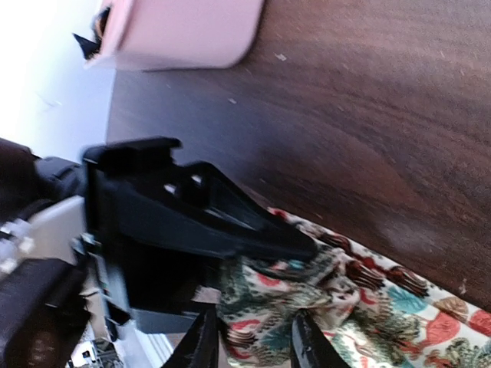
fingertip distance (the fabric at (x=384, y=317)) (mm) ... 53
